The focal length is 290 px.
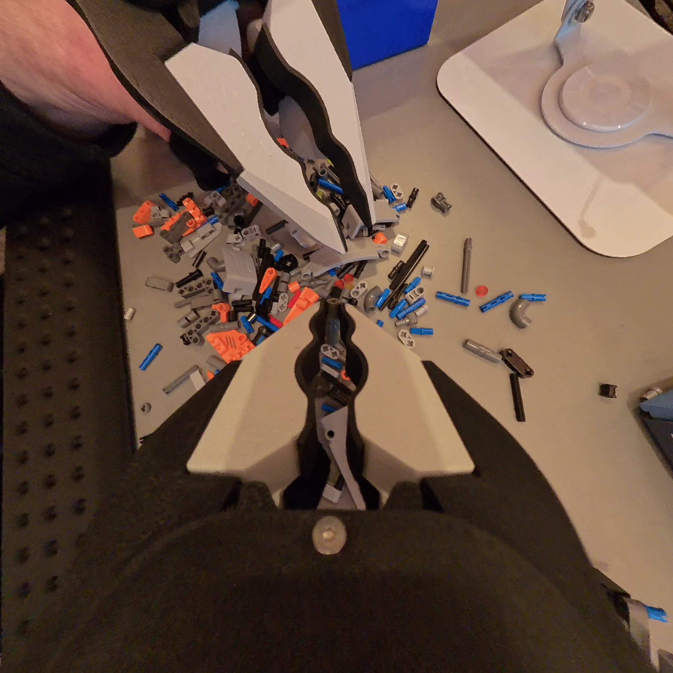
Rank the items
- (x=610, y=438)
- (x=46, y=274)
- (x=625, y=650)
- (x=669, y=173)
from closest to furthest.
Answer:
(x=625, y=650) < (x=610, y=438) < (x=669, y=173) < (x=46, y=274)

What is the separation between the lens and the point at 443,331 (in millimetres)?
216

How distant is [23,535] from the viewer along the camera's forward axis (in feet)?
0.67

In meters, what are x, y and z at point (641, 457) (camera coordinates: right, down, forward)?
(0.189, 0.075, 0.185)

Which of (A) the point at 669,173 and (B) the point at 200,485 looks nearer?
(B) the point at 200,485

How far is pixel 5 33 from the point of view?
0.13 meters

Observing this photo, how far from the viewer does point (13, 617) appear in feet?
0.63

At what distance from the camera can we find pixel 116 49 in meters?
0.10

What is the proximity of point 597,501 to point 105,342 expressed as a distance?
362 mm

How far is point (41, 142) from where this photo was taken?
0.18 metres

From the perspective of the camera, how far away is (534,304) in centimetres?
21.2

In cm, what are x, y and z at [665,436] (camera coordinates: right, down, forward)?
(19.1, 5.8, 17.3)

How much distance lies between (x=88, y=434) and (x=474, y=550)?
26.4 centimetres

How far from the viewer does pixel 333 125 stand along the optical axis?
0.14m

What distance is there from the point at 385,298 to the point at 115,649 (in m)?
0.21

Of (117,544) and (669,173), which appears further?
(669,173)

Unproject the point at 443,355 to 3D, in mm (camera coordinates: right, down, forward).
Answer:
(77, 13, 213)

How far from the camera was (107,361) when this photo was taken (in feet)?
0.75

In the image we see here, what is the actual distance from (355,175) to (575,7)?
257mm

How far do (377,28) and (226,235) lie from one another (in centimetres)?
21.5

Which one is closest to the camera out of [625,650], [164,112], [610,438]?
[625,650]

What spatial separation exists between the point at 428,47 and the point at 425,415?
0.35 m

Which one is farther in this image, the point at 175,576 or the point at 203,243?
the point at 203,243
